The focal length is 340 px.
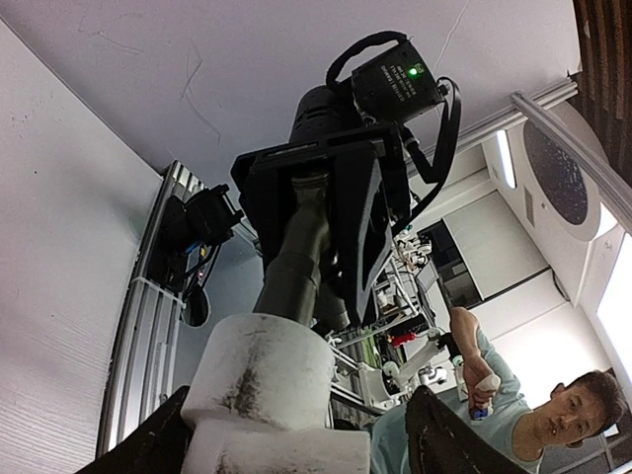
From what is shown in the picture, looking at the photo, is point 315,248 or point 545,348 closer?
point 315,248

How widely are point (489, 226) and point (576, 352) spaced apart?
8.111 ft

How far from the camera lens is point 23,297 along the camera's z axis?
0.292 metres

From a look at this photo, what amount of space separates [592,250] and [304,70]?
3859mm

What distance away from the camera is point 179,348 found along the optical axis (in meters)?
0.476

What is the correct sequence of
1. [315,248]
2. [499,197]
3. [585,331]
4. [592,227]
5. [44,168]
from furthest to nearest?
[499,197] > [585,331] > [592,227] > [44,168] > [315,248]

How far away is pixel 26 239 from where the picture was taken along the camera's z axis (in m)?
0.324

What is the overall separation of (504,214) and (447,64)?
5.306m

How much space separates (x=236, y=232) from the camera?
0.796 meters

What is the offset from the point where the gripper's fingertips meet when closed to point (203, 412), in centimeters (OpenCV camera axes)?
(-2.5, -0.9, -2.4)

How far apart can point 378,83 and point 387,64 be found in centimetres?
1.7

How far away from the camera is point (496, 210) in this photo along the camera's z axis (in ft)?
16.599

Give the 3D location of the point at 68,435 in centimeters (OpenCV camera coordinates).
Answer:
(-26.8, 22.9, 26.2)

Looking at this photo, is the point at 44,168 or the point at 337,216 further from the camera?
the point at 44,168

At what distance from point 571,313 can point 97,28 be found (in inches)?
206.64

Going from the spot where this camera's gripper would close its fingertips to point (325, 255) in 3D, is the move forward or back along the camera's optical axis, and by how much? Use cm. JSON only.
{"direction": "forward", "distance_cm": 4.6}

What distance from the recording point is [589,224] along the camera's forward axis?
2.255 metres

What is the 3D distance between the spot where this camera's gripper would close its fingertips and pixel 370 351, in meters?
3.926

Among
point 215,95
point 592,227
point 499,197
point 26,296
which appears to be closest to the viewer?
point 26,296

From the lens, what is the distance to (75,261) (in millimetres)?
386

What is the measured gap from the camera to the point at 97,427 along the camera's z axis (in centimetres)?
30.0

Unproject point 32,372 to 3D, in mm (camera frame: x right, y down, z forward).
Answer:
(-305, 157, 262)

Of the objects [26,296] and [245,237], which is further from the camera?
[245,237]

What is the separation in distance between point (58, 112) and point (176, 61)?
22.8cm

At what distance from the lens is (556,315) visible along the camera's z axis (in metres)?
3.642

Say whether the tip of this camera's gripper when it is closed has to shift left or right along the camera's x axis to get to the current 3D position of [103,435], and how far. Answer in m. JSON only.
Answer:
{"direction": "left", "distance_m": 0.243}

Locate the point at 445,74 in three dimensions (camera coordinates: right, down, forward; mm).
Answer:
(273, -309, 578)
